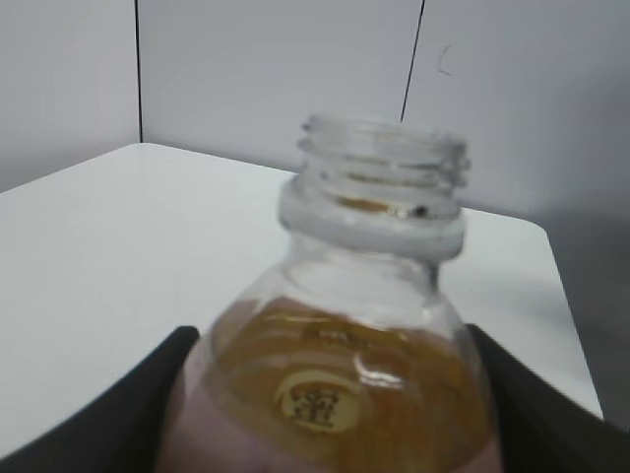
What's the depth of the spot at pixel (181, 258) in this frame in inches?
roughly 17.1in
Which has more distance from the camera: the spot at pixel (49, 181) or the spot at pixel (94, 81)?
the spot at pixel (94, 81)
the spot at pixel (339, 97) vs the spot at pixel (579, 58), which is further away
the spot at pixel (339, 97)
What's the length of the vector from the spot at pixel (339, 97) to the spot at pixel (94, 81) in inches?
roughly 12.8in
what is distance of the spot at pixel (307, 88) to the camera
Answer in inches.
roughly 25.0in
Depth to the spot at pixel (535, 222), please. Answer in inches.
roughly 24.3in
